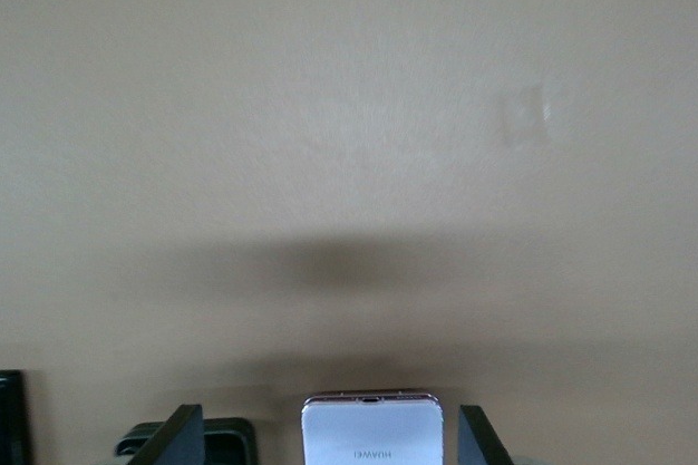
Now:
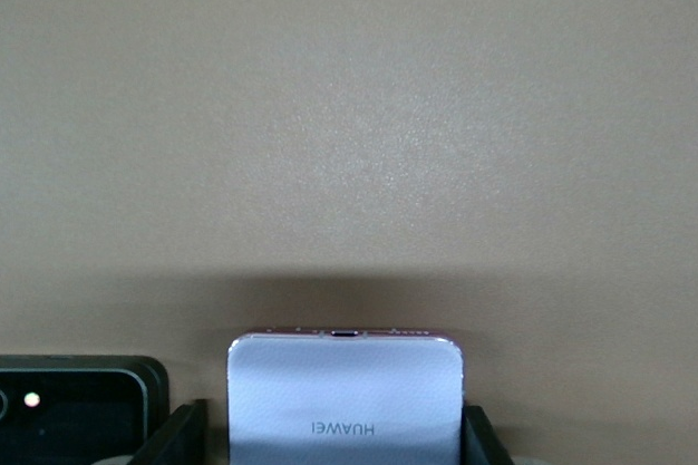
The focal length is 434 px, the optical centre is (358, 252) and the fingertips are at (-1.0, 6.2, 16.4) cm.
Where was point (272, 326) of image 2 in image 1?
[325, 391]
